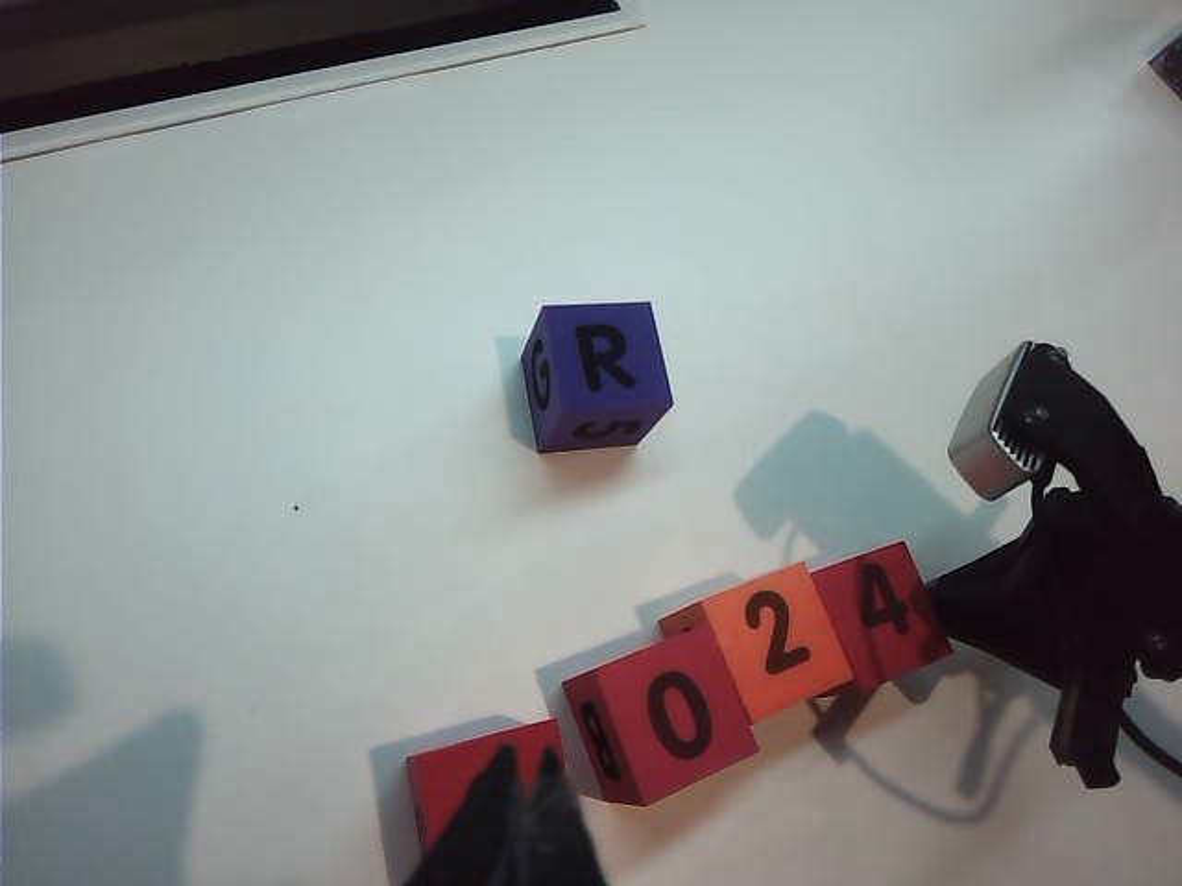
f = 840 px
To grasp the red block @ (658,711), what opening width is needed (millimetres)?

around 64 mm

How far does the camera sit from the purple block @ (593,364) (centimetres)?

around 35.2 cm

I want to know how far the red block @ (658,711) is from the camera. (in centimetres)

around 31.0 cm

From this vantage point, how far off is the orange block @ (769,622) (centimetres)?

around 33.5 cm

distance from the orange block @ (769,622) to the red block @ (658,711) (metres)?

around 0.059 m

